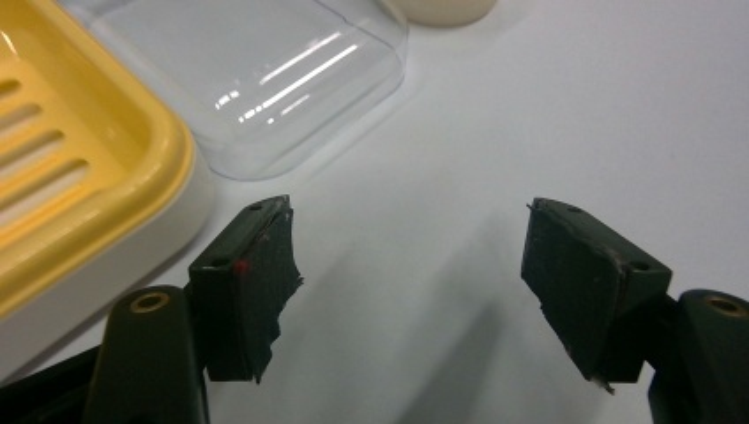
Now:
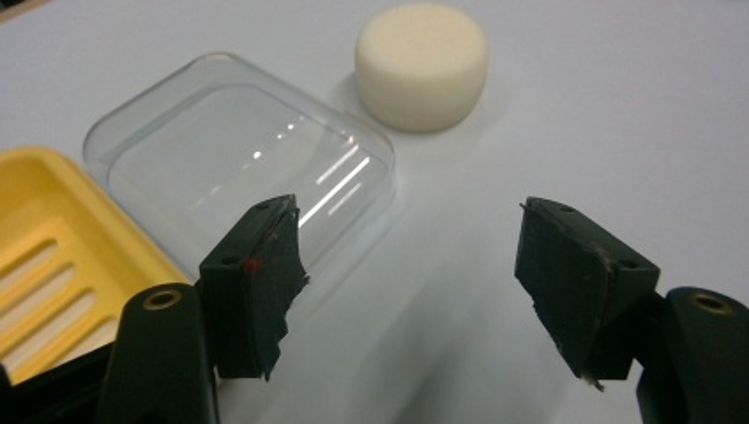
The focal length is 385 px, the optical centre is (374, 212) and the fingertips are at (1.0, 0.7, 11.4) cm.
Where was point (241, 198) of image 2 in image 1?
[235, 67]
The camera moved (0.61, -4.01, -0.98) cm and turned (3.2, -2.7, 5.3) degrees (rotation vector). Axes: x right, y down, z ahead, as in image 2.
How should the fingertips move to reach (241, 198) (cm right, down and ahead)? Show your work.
Match in image 1: (235, 67)
Lens distortion: small
With the camera's turn undone = (235, 67) rotated by (-3.2, 2.7, -5.3) degrees = (246, 105)
Parallax in y = 105 - 198 = -93 px
Pixels from centre = 105 - 212 = -107 px
Depth = (focal length * move down - pixels from centre * move ahead) / parallax = (385 * (-4.01) - (-107) * (-0.98)) / (-93) = (-1543.85 - 104.86) / (-93) = -1648.71 / (-93) = 17.7 cm
Right of the camera = (x - centre x) * depth / focal length = (241 - 374) * 17.7 / 385 = -6.1 cm
Down from the camera = (y - centre y) * depth / focal length = (198 - 212) * 17.7 / 385 = -0.6 cm
Offset = (right, down, depth) - fingertips = (-6.1, -0.6, 17.7) - (1.0, 0.7, 11.4) = (-7.1, -1.3, 6.3) cm
Would the fingertips close on that exact spot? no
